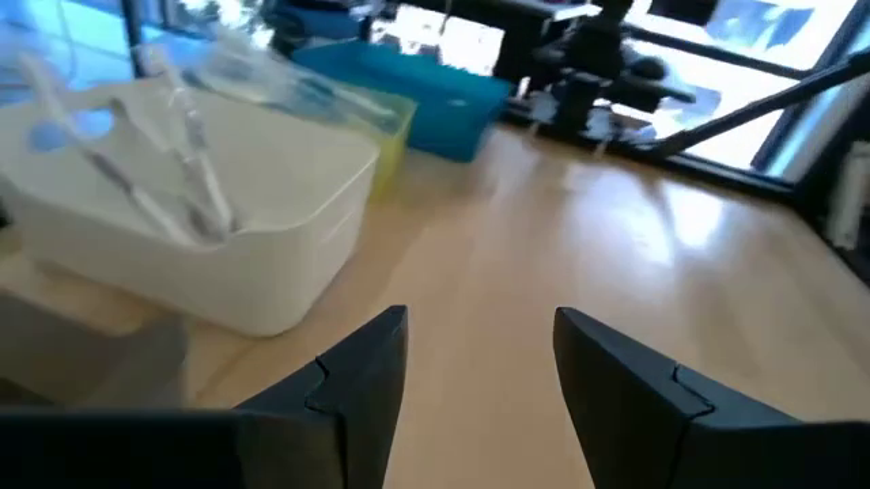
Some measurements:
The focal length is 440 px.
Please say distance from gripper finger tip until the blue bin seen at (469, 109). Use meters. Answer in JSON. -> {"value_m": 0.421}
